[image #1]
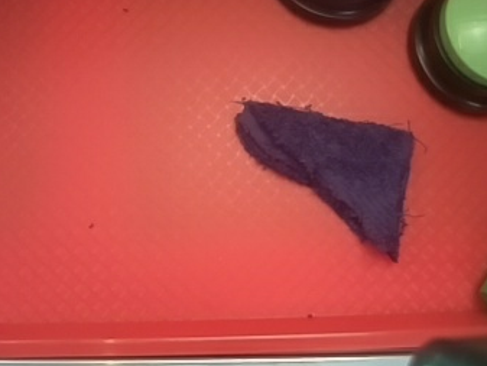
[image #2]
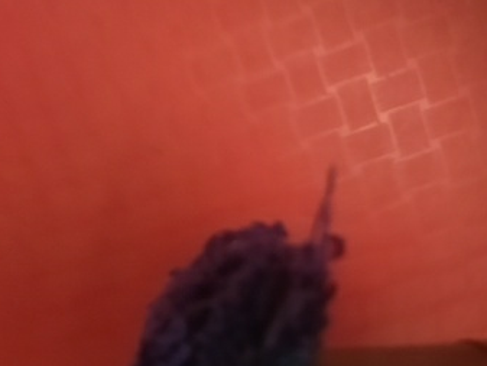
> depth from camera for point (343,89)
About 10.0 cm
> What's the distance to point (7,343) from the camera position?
About 10.8 cm
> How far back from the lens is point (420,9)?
About 9.8 cm
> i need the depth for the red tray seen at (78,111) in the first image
About 29.8 cm
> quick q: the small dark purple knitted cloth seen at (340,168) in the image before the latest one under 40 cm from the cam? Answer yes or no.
Yes
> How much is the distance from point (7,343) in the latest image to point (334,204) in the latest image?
About 8.3 cm
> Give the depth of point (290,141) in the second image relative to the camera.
About 10.1 cm
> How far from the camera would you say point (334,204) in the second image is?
About 10.1 cm
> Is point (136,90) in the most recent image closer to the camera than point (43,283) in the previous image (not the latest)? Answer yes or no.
Yes
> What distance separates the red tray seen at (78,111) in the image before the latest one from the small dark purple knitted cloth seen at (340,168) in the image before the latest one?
About 16.3 cm
